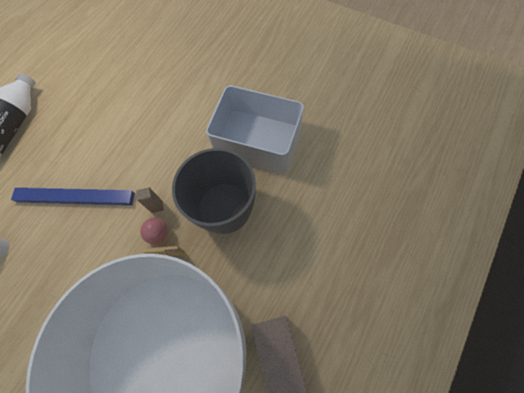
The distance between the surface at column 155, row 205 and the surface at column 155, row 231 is 49 millimeters.
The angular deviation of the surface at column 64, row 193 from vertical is 90 degrees.
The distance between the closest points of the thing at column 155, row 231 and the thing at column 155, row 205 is 18 millimeters.
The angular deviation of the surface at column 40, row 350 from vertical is 1 degree.
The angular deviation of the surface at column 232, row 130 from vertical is 90 degrees.
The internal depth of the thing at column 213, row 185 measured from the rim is 94 millimeters.
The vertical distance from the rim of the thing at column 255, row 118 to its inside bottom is 68 millimeters.
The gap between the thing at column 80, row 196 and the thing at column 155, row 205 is 32 millimeters.
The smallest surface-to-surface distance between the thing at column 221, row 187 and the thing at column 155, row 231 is 45 millimeters.
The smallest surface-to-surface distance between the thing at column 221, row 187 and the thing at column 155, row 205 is 47 millimeters.
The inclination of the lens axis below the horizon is 69 degrees.
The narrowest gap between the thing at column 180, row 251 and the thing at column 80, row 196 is 95 millimeters.
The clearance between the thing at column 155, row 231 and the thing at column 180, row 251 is 10 millimeters.
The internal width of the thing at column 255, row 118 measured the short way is 98 millimeters.
